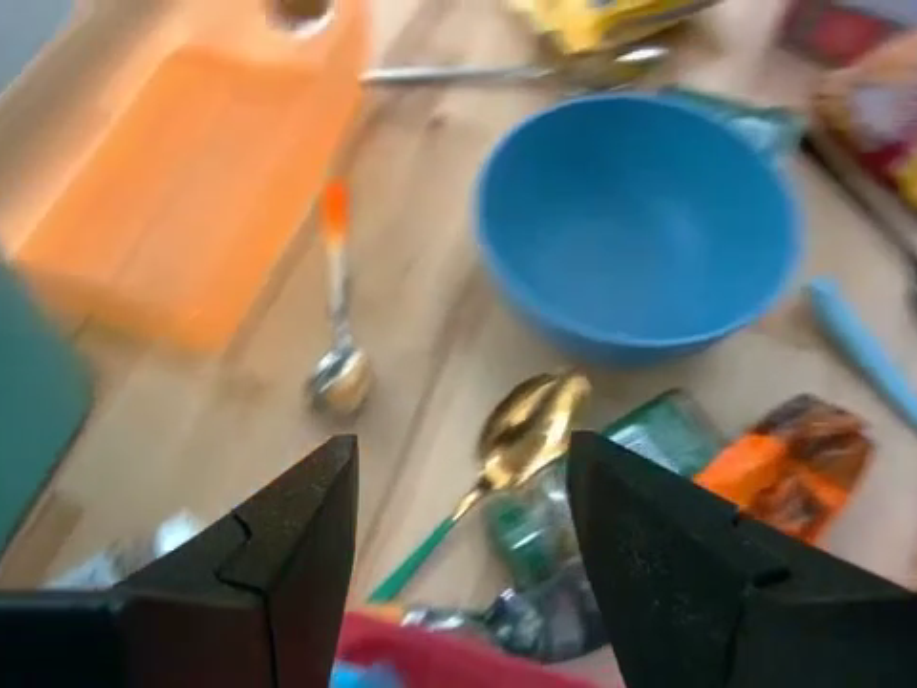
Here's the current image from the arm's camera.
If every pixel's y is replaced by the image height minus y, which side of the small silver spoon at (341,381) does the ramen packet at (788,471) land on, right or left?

right

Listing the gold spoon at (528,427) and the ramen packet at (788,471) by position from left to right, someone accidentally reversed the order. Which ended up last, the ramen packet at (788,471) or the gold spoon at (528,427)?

the gold spoon

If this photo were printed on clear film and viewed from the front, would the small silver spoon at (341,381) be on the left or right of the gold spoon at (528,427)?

left

